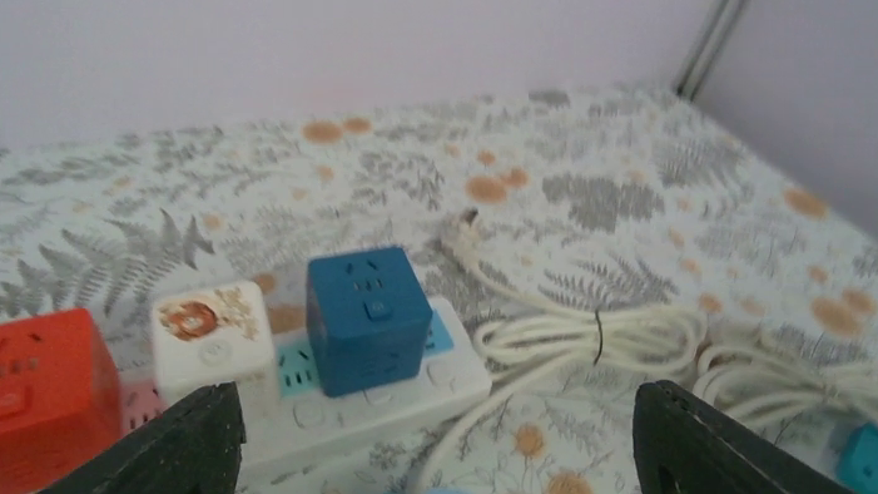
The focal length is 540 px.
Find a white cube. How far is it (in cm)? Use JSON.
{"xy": [211, 331], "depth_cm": 27.1}
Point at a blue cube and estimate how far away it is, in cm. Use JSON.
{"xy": [366, 300], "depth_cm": 29.5}
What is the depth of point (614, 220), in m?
0.53
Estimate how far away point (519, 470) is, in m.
0.33
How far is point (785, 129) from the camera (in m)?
0.68
